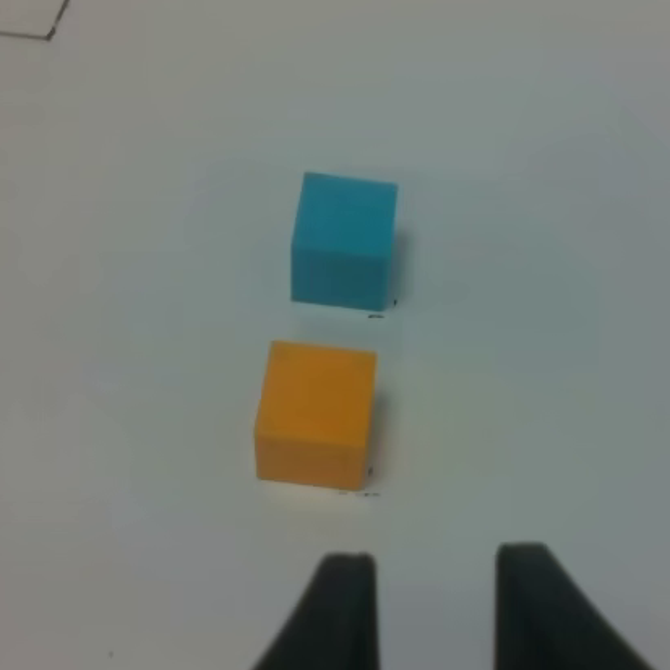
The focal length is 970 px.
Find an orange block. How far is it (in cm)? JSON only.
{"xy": [317, 395], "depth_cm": 35.5}
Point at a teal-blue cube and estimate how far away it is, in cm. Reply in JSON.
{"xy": [343, 250], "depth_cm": 39.2}
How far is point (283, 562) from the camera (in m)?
0.358
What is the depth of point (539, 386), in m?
0.406
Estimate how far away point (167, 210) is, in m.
0.449
